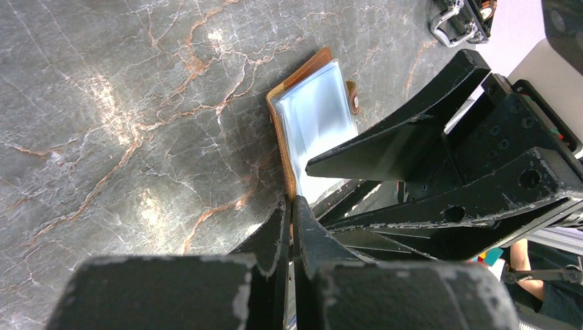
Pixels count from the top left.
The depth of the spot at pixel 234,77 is 7.1 in.
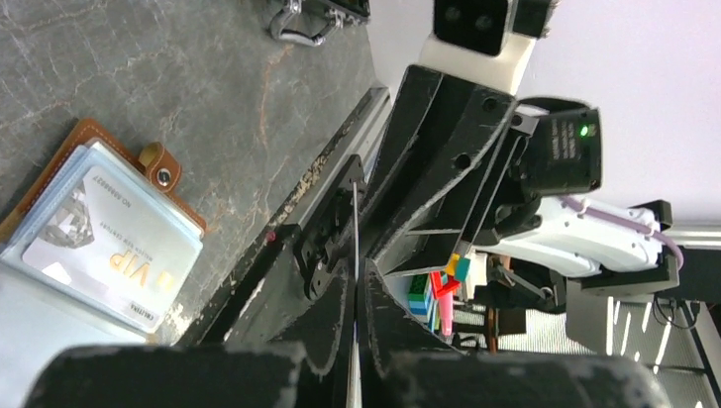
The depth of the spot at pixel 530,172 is 11.7 in.
